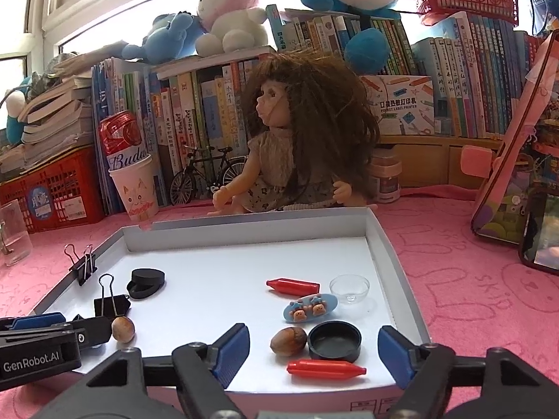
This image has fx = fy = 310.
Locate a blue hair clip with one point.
(311, 308)
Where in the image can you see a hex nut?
I don't see a hex nut.
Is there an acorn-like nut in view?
yes
